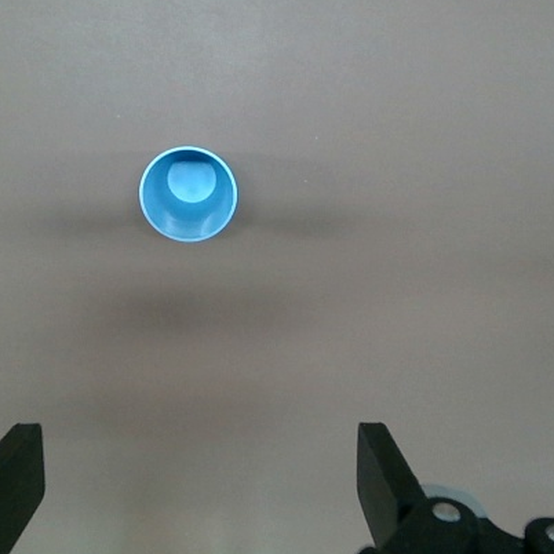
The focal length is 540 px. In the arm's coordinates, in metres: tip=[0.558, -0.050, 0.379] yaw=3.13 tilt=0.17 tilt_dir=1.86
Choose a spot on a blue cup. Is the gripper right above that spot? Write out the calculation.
Blue cup: at (186, 186)
Where the gripper would land: (204, 204)
Gap right in the picture: about -0.017 m
Gap up in the picture: about 0.015 m
Picture right, in the arm's axes = (cos(yaw), sin(yaw)) = (cos(3.13), sin(3.13)) = (-1.000, 0.012)
Picture up, in the arm's axes = (-sin(yaw), cos(yaw)) = (-0.012, -1.000)
Move = gap right * picture right + gap up * picture up = -0.017 * (-1.000, 0.012) + 0.015 * (-0.012, -1.000) = (0.017, -0.015) m
Target = tip + move = (0.558, -0.050) + (0.017, -0.015) = (0.575, -0.065) m
Distance to move = sqrt(0.017^2 + (-0.015)^2) = 0.023 m
Lined up (within 0.02 m)? 0.023 >= 0.02, so no
